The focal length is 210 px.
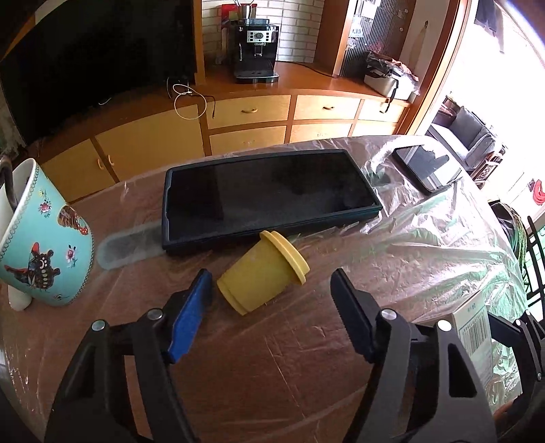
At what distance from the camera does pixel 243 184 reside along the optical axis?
14.3cm

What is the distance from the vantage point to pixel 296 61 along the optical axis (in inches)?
47.26

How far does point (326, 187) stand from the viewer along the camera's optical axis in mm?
148

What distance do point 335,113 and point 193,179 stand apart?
1222mm

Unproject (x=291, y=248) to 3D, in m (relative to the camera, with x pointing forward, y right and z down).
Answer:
(0.100, 0.010, 0.012)

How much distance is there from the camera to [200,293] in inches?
3.85

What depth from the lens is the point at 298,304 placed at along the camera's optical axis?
0.117m

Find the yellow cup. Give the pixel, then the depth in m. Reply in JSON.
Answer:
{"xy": [263, 277], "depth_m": 0.098}

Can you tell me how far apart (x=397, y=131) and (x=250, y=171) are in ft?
5.572

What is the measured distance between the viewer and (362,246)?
140 mm

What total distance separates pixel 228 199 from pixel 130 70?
1154mm

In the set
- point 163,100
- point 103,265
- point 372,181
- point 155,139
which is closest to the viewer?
point 103,265

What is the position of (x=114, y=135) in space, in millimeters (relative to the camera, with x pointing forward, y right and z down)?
(724, -740, -415)

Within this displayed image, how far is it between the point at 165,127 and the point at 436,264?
1046mm

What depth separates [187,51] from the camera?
0.705 meters

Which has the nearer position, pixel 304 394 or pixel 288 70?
pixel 304 394

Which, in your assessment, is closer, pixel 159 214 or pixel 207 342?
pixel 207 342

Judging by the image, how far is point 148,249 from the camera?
124 millimetres
